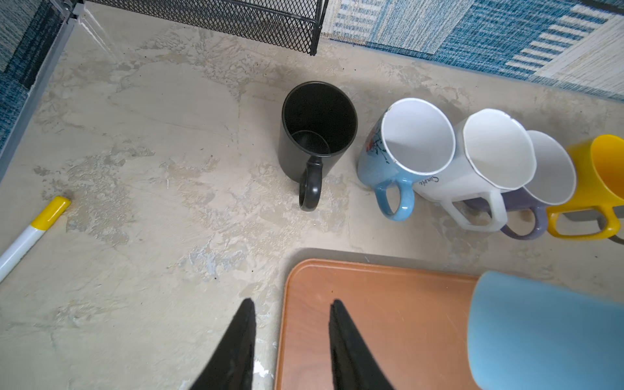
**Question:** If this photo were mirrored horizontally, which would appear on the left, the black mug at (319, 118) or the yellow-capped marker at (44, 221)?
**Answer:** the black mug

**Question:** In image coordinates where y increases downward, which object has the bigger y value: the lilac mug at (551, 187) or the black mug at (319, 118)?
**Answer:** the lilac mug

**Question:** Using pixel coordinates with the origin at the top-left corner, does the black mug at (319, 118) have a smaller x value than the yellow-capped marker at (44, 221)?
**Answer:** no

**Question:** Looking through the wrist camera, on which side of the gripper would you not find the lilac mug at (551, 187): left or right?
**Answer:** left

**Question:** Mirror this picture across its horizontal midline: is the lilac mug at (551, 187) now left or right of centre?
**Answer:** right

